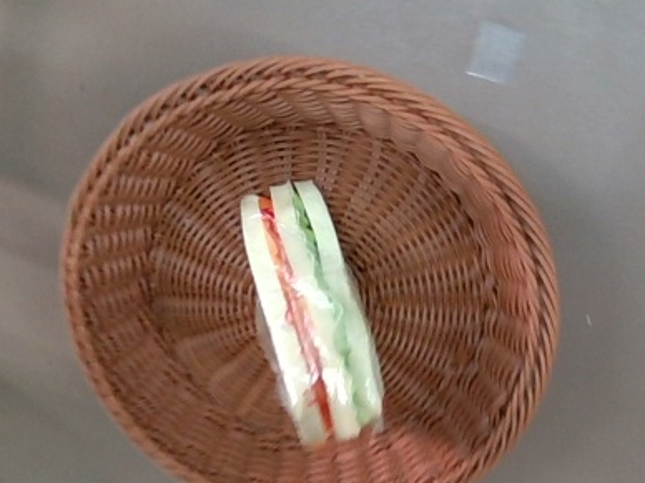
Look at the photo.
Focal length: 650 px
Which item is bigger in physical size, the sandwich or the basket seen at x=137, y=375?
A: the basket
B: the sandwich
A
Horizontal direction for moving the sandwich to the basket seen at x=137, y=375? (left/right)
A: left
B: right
A
